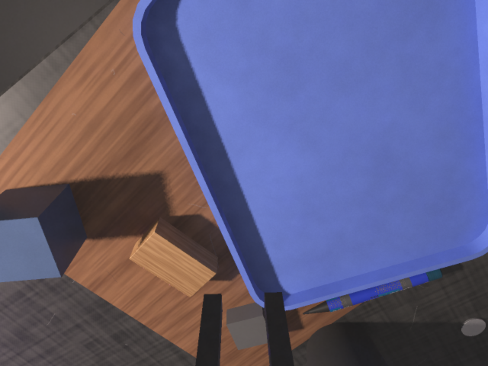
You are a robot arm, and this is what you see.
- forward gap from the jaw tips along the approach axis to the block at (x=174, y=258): 0.109 meters
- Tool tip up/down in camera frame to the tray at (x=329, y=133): up
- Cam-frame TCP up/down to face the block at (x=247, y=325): down
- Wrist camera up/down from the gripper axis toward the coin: down
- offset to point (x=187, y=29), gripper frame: left: 0.034 meters, then up: 0.112 meters, then forward: 0.122 meters
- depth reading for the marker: 0.321 meters
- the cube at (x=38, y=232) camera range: 0.241 meters
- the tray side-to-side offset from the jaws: right: 0.065 meters
